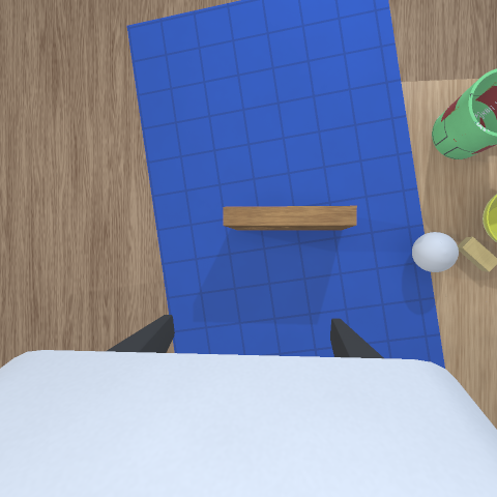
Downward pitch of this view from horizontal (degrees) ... 81
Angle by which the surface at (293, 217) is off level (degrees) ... 0
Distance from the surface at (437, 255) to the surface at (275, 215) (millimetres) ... 221
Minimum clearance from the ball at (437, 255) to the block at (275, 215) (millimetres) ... 99
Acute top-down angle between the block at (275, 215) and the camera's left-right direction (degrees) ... 0
